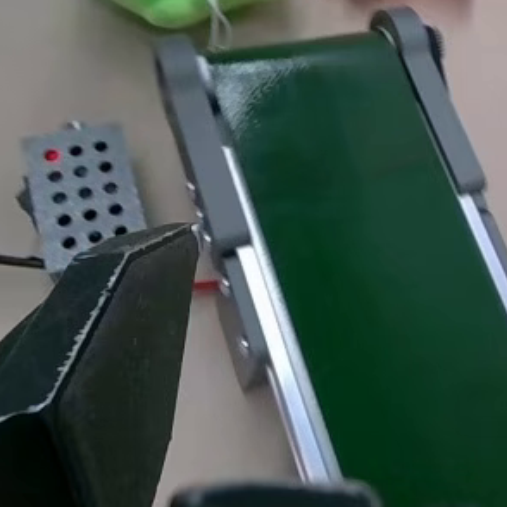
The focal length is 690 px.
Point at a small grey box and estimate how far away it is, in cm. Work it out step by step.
Location: (81, 194)
Opposite edges: (28, 210), (134, 180)
Size in pixels = √((134 − 28)² + (210 − 180)²) = 110 px
Real size ≈ 4.0 cm
Depth = focal length × real size ÷ size in pixels = 690 × 4.0 ÷ 110 = 25.1 cm
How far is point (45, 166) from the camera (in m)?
0.265
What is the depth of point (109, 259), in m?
0.076
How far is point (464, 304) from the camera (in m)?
0.248
